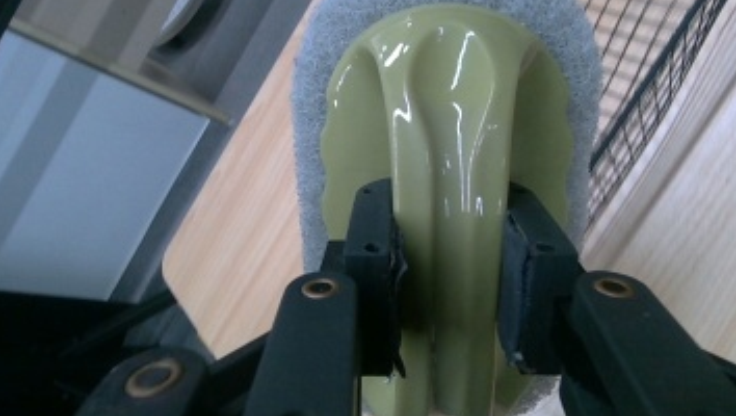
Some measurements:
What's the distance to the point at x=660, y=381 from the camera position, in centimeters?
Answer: around 5.1 cm
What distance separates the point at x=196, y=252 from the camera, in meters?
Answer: around 0.490 m
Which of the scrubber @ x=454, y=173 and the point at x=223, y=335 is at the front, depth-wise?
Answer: the scrubber @ x=454, y=173
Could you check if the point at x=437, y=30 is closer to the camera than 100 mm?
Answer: yes
